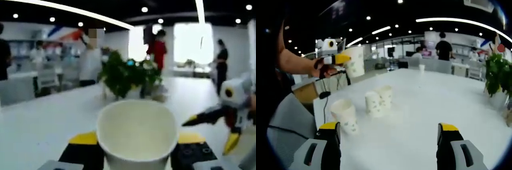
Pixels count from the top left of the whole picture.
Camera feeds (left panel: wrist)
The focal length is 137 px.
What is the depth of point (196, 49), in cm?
471.1
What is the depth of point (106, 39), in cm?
653.8
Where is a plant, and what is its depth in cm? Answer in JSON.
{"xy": [129, 75], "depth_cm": 75.0}
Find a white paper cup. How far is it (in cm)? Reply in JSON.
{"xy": [136, 144], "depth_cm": 10.7}
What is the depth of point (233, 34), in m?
3.844
